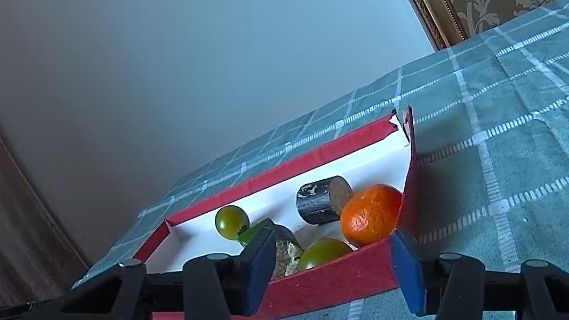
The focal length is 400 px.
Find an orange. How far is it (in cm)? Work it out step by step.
Location: (369, 216)
Edges: (342, 230), (401, 200)
Size in pixels = sqrt((401 - 342)^2 + (230 - 200)^2) = 66 px
Actual size: about 4.1 cm
Distance = focal length * actual size / size in pixels = 400 * 4.1 / 66 = 24.8 cm
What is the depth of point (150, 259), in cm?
40.9
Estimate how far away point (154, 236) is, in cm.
43.2
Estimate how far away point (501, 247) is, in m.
0.191
